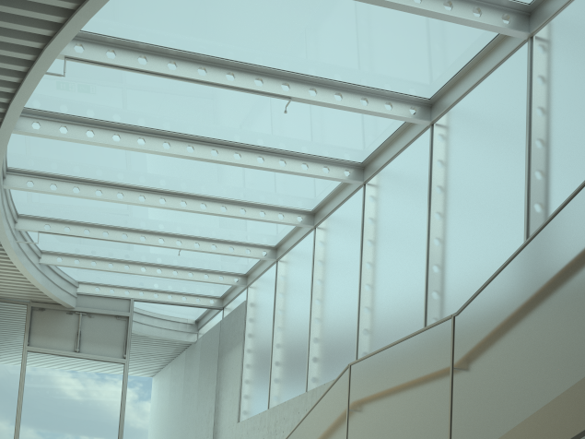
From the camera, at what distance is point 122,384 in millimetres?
15508

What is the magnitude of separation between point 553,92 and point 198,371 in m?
10.6

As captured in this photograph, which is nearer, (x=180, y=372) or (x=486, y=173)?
(x=486, y=173)

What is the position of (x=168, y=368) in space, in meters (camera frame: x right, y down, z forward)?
(-2.57, 2.97, 15.98)

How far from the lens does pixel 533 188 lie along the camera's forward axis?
23.9ft

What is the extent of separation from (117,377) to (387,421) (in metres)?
11.0

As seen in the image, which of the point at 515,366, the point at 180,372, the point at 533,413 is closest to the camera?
the point at 533,413

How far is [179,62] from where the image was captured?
8.55 meters

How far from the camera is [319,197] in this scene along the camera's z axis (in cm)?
1196

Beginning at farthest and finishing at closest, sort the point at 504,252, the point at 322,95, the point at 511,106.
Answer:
the point at 322,95
the point at 511,106
the point at 504,252

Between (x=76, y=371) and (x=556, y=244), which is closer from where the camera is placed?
(x=556, y=244)

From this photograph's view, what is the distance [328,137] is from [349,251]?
1.58m

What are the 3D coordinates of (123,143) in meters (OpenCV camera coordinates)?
(-2.01, -0.86, 9.90)

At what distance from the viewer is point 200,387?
632 inches

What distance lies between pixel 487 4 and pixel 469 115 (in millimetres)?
1175

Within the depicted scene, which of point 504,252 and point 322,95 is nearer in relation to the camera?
point 504,252

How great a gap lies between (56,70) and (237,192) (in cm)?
358

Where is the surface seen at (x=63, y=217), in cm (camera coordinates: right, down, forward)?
(-358, -3, 1263)

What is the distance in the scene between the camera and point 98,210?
1238 centimetres

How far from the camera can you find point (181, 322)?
16439 millimetres

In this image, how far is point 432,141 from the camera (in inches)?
368

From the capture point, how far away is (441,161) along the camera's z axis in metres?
9.04

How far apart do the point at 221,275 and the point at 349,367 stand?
9200 mm
